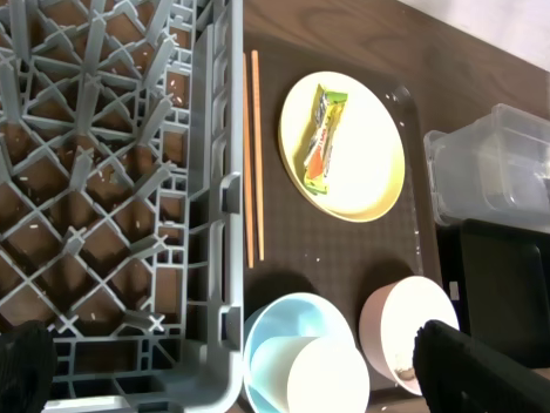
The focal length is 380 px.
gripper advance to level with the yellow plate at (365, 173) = 374 millimeters.
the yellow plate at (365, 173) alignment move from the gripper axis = 169 millimeters right and 98 millimeters down.
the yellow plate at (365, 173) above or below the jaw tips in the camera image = Above.
